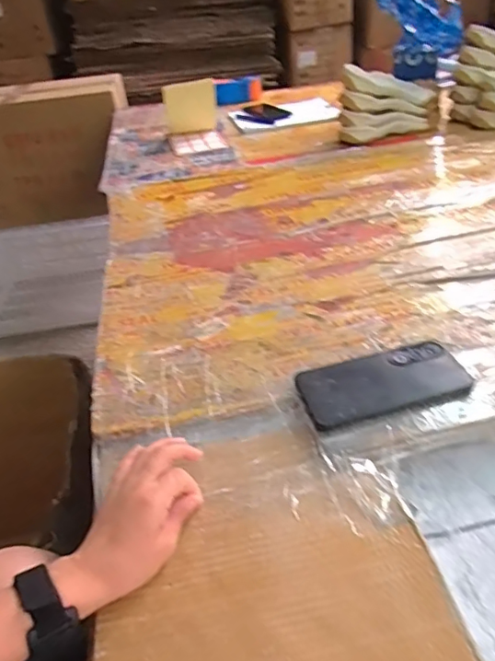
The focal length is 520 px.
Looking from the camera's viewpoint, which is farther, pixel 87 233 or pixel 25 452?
pixel 87 233

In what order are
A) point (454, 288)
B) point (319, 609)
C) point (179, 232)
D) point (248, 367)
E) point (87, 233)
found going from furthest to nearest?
1. point (87, 233)
2. point (179, 232)
3. point (454, 288)
4. point (248, 367)
5. point (319, 609)

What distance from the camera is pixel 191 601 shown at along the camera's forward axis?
15.57 inches

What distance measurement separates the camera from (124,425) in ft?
1.752

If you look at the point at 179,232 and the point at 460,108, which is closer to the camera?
the point at 179,232

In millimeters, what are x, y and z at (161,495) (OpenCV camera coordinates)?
(-69, 133, 417)

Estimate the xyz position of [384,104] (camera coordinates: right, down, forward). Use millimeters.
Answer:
(309, -510, 1173)

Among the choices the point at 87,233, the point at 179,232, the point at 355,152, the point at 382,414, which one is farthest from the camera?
the point at 87,233

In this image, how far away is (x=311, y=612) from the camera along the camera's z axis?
0.379 metres

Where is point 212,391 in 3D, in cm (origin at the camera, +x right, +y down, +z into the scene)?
(-3.8, 6.7, 56.5)

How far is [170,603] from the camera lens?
1.298 ft

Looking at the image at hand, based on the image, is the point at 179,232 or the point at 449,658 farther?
the point at 179,232

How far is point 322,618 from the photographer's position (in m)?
0.375

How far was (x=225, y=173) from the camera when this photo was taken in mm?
1098

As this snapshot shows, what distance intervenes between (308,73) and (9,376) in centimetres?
223.5

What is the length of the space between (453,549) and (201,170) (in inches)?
35.62

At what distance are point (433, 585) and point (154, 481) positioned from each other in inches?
8.97

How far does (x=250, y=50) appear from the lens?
7.989ft

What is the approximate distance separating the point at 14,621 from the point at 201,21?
2.609 m

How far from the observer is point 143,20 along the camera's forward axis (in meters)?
2.437

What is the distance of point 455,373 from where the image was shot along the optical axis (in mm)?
526

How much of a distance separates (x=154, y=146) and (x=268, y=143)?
281mm

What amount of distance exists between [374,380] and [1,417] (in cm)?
89.3
